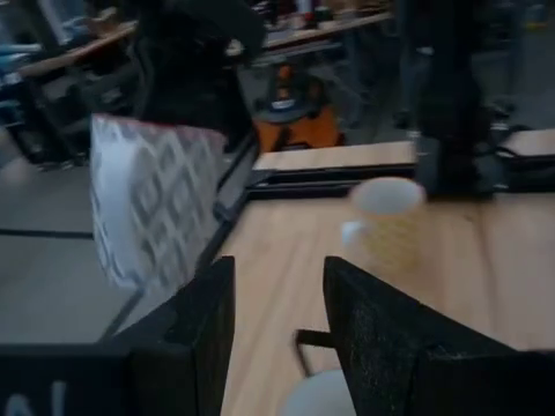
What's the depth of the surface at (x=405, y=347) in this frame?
about 64 millimetres
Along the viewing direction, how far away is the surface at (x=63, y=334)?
about 1833 millimetres
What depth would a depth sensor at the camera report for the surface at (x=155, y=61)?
about 249 millimetres
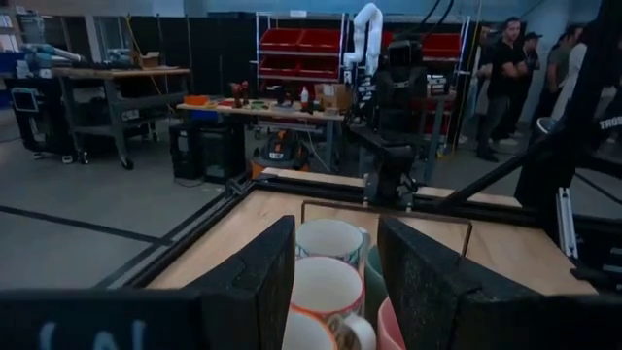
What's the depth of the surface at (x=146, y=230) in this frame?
about 2351 millimetres
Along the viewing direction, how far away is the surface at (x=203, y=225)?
about 664 millimetres
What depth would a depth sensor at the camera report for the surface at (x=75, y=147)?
about 3542 millimetres
